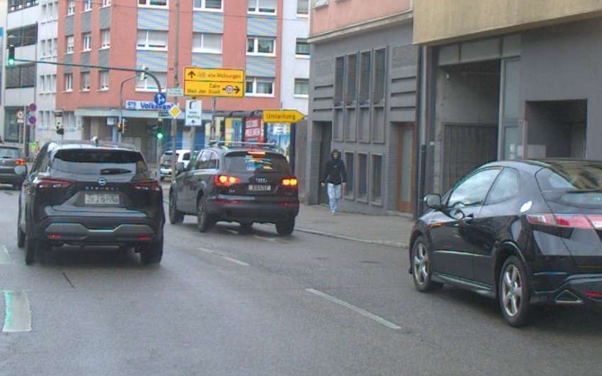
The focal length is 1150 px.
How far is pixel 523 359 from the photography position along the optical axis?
8.80 meters

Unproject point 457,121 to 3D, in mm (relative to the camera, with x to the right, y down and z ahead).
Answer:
(3781, -1532, 28083)

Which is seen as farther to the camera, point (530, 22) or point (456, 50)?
point (456, 50)

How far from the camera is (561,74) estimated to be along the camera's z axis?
2165cm

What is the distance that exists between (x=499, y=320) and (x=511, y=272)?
0.44 m

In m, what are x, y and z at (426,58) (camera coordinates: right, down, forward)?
(3.03, -2.98, 27.90)

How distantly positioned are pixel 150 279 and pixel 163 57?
66426mm

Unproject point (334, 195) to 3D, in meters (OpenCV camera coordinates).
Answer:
(0.96, 0.19, 32.69)

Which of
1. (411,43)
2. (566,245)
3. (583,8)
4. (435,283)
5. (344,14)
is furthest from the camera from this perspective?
(344,14)

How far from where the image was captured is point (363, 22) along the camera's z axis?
3255 centimetres

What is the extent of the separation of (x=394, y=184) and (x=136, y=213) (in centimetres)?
1686

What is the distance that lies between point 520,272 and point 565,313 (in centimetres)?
63

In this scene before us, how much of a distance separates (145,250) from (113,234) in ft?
2.91

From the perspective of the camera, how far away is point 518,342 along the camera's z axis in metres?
9.48

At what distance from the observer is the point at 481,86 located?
28.2 metres

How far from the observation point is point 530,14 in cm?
2179

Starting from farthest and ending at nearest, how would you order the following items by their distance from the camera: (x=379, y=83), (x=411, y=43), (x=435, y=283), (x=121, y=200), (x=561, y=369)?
(x=379, y=83) → (x=411, y=43) → (x=121, y=200) → (x=435, y=283) → (x=561, y=369)

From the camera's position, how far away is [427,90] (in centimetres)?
2790

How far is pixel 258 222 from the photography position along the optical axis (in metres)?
22.7

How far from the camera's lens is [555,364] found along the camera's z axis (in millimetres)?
8552

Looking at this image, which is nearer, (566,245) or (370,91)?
(566,245)

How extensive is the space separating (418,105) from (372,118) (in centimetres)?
342

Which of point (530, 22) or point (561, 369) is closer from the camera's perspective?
point (561, 369)
